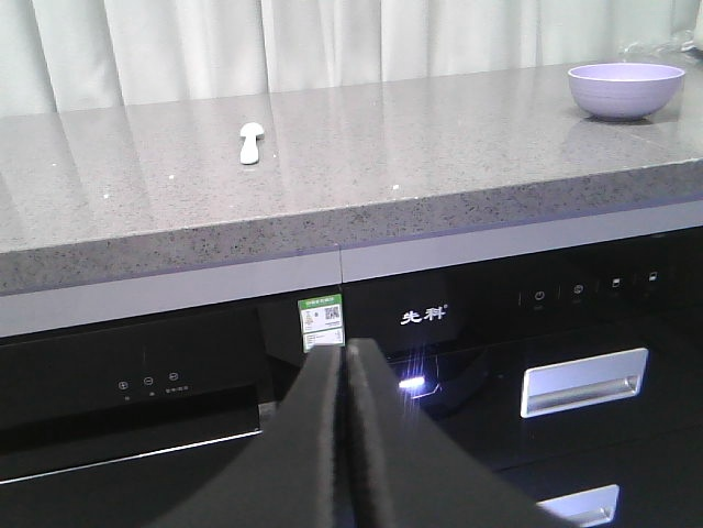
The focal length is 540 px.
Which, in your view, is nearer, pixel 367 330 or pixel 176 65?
pixel 367 330

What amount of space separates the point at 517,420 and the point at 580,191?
304mm

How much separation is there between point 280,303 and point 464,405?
0.268m

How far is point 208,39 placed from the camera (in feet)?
3.286

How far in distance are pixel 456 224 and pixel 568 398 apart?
0.309m

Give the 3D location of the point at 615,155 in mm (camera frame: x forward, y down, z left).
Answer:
(573, -88, -291)

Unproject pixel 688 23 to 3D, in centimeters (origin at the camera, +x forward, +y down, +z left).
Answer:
(116.2, -46.0, -74.6)

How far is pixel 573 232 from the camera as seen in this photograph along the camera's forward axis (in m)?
0.574

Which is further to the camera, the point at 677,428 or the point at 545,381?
the point at 677,428

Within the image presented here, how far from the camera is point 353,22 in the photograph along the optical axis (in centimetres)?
103.3

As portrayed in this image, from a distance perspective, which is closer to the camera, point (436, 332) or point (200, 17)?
point (436, 332)

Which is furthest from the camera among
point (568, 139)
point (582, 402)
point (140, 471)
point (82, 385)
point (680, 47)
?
point (680, 47)

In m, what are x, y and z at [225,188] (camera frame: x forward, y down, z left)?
(0.564, -0.053, 0.116)

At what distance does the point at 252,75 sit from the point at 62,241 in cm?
66.0

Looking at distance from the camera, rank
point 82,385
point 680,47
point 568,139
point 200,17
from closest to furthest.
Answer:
1. point 82,385
2. point 568,139
3. point 200,17
4. point 680,47

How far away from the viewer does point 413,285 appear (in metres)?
0.565

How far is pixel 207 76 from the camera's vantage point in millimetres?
1033

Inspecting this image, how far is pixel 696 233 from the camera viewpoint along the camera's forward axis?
0.609 metres

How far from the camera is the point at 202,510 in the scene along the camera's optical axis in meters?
0.061

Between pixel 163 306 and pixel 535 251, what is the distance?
0.382 m

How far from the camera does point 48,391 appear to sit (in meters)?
0.527

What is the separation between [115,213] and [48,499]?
0.310 meters

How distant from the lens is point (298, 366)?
578 millimetres
